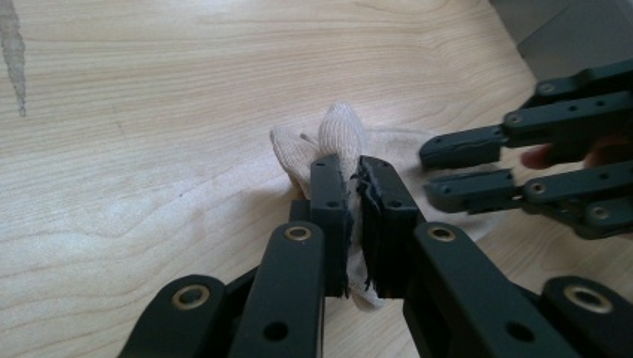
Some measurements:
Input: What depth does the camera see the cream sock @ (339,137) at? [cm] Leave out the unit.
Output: 11.0
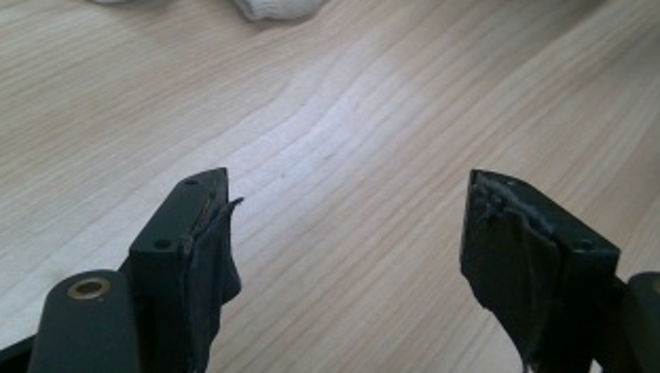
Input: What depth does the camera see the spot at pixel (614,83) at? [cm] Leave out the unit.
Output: 23.7
